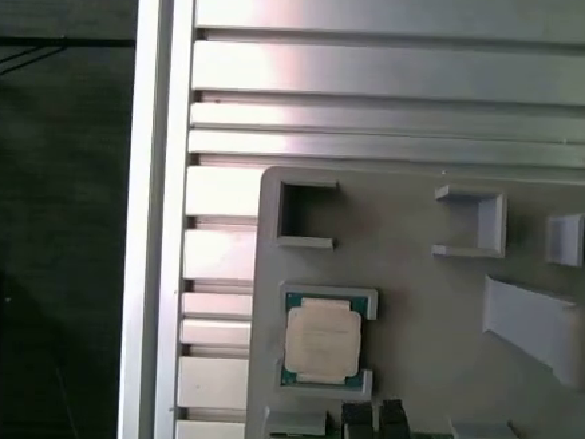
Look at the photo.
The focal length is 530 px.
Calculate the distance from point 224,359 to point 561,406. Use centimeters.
21.0 centimetres
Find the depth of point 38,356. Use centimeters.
122.6 centimetres
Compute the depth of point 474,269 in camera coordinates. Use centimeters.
31.6 centimetres
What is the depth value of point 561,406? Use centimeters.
30.9 centimetres
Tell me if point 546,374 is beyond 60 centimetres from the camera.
No
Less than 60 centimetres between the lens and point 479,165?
Yes
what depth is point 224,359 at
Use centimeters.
33.6 centimetres
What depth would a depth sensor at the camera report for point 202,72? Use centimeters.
34.2 centimetres
